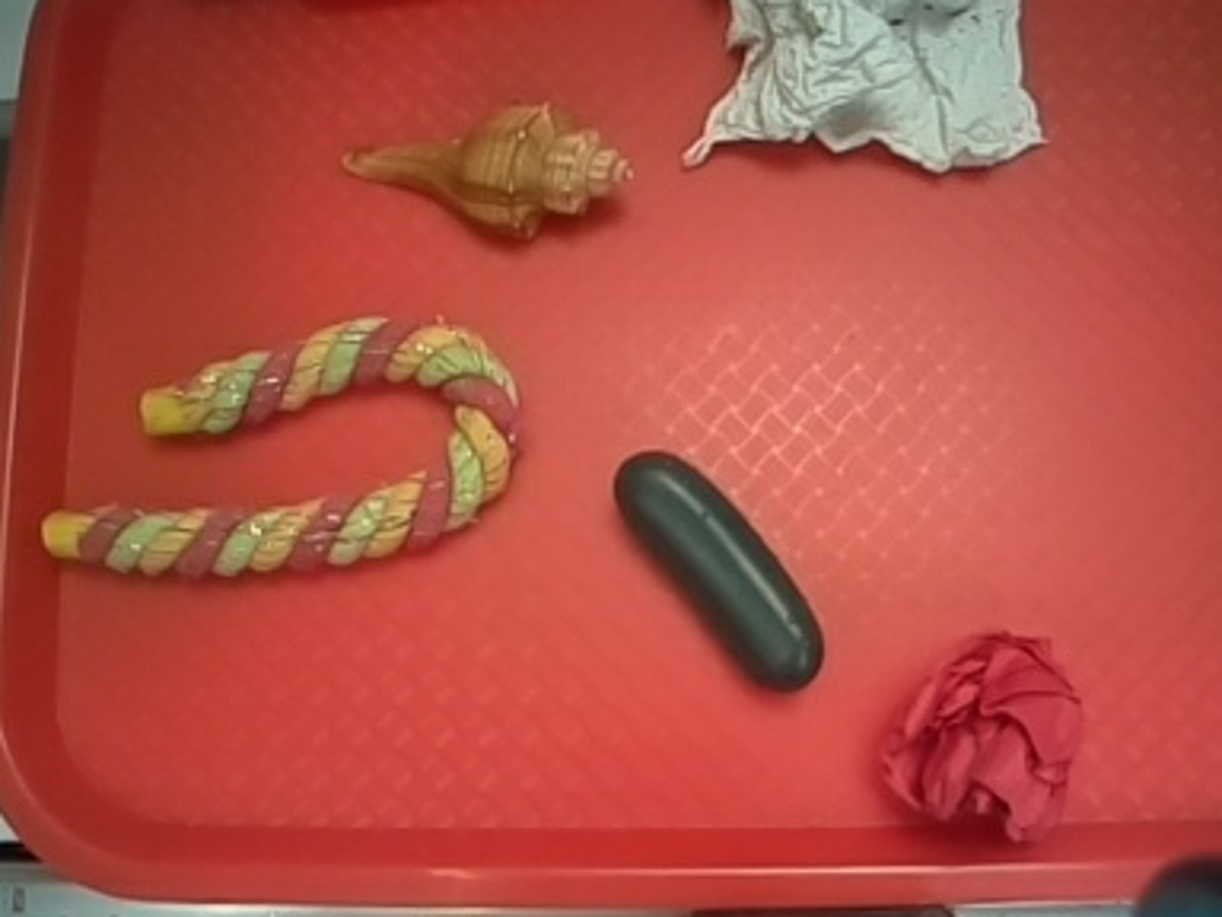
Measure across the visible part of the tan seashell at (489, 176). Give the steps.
True size: about 2.9 cm
Endpoints: (475, 127), (507, 237)
Size in pixels = sqrt((507 - 475)^2 + (237 - 127)^2) = 115 px
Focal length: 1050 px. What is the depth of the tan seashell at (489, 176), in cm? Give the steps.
Depth = focal length * true size / size in pixels = 1050 * 2.9 / 115 = 26.5 cm
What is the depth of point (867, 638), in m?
0.27
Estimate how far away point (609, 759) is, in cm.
26.9
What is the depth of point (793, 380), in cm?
27.7
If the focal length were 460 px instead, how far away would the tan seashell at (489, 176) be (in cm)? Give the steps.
Depth = focal length * true size / size in pixels = 460 * 2.9 / 115 = 11.6 cm
